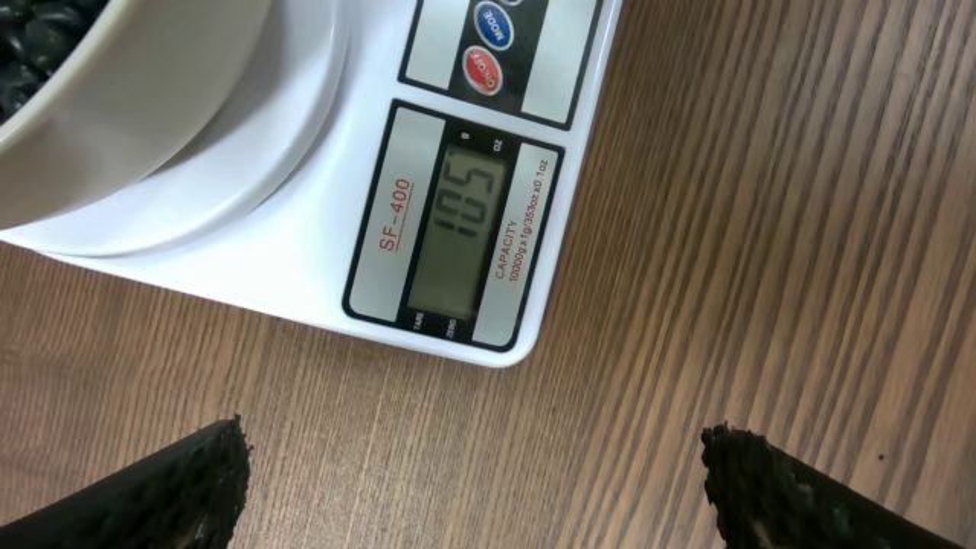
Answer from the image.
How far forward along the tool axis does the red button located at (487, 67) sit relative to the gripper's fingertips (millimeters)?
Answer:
94 millimeters.
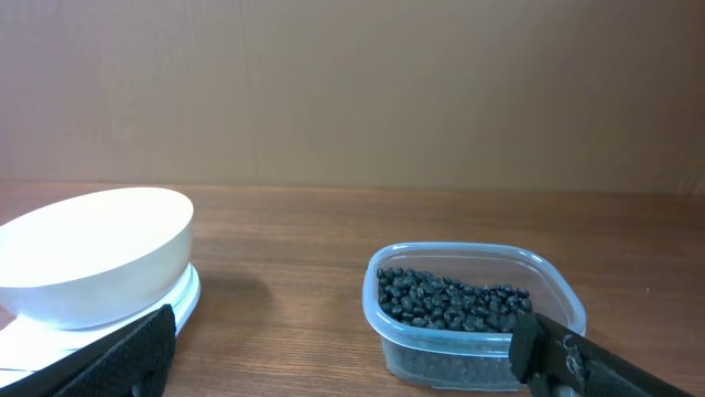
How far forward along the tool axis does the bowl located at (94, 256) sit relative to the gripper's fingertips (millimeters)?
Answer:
240 millimeters.
